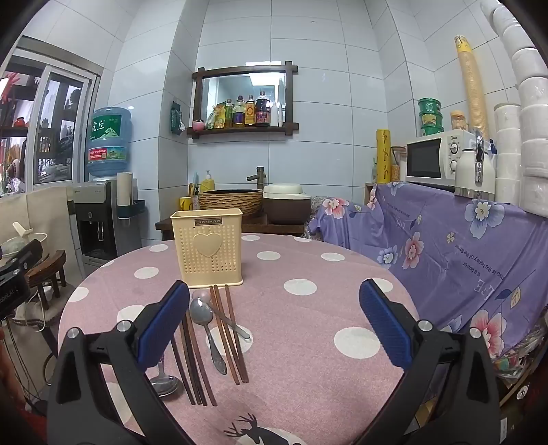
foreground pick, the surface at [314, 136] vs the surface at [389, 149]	the surface at [389, 149]
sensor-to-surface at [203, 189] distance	138 centimetres
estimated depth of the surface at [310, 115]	133 centimetres
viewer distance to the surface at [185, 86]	119 centimetres
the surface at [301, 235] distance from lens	102 centimetres
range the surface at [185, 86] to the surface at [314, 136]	101 centimetres
